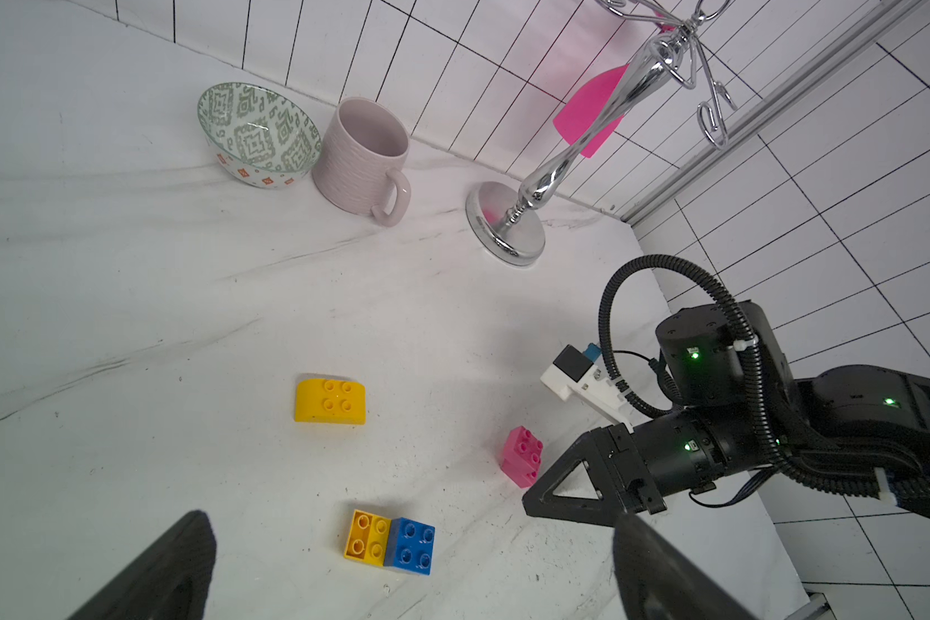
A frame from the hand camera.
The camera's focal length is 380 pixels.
Question: Does the blue cube lie closer than 12 inches to the tips of the claw? (yes/no)
Answer: yes

Question: Horizontal alignment with the patterned bowl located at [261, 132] requires moving which way, left or right?
Answer: To bring the tool in line with the patterned bowl, nudge it left.

Question: Quick sanity check: is the lilac mug closer than 8 inches to the end effector tips? (yes/no)
Answer: no

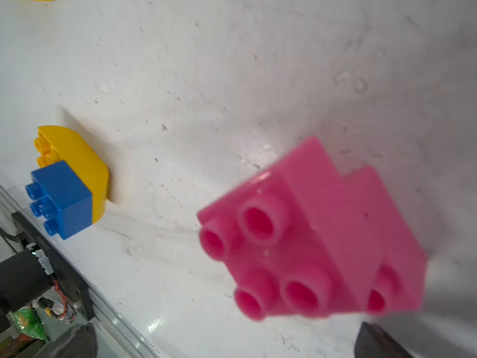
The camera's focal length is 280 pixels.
Question: Does the blue brick lie closer than 2 inches to the tips of the claw? (yes/no)
Answer: no

